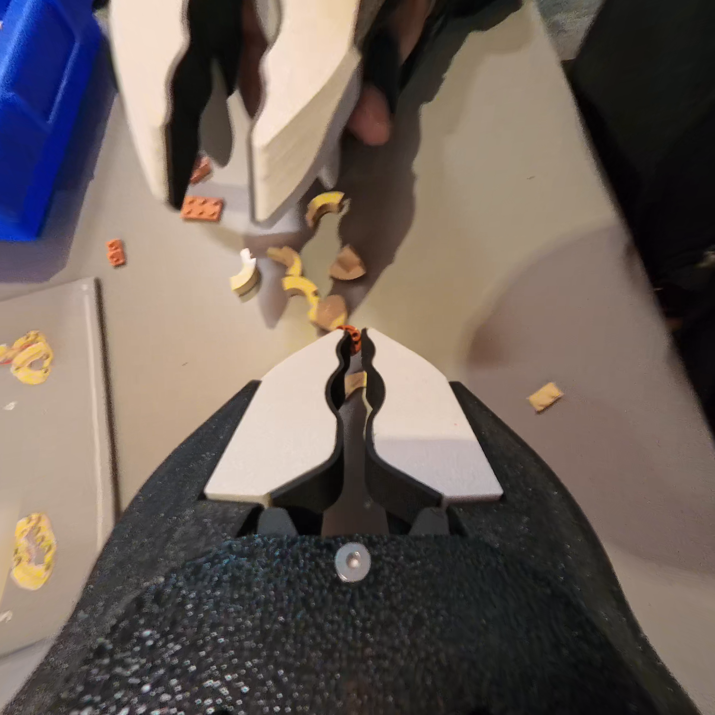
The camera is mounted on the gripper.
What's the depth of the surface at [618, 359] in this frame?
165 millimeters.

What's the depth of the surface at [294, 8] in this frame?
86 millimeters.

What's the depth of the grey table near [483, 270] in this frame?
180 millimeters.

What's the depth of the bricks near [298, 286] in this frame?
172 millimeters.

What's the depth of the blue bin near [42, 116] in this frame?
174 millimeters.

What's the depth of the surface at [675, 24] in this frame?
149 millimeters.

